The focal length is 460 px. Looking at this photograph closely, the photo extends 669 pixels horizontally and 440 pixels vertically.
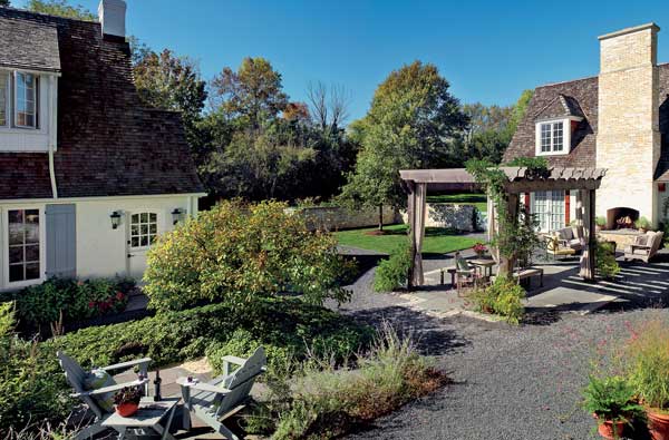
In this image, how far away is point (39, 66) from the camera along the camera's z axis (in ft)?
33.3

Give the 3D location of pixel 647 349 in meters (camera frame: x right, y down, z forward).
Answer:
(3.41, 1.41, 5.00)

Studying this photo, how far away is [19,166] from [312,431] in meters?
9.49

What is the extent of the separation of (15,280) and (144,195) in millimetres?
3390

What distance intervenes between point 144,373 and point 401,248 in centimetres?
789

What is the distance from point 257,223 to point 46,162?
634 cm

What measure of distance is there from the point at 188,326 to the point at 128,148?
617 centimetres

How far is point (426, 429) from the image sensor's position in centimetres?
507

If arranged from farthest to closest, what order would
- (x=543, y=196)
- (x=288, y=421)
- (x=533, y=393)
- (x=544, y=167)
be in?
(x=543, y=196)
(x=544, y=167)
(x=533, y=393)
(x=288, y=421)

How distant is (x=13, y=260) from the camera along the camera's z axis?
33.5ft

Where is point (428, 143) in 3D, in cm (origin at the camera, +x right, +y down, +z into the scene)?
(739, -604, 3597)

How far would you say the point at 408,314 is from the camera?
9.89 m

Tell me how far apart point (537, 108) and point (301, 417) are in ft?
70.0

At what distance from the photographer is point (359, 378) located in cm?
597

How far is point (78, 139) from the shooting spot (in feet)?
37.9

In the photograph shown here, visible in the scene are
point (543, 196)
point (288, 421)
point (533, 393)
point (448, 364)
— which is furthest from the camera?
point (543, 196)

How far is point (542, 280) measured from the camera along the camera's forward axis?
1239 centimetres

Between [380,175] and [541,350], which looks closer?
[541,350]

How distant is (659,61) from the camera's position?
18.6 meters

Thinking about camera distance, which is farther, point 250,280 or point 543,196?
point 543,196

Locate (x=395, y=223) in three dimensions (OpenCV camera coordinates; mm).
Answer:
(3842, 211, 28984)

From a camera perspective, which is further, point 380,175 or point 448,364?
point 380,175

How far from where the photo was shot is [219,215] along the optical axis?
846cm
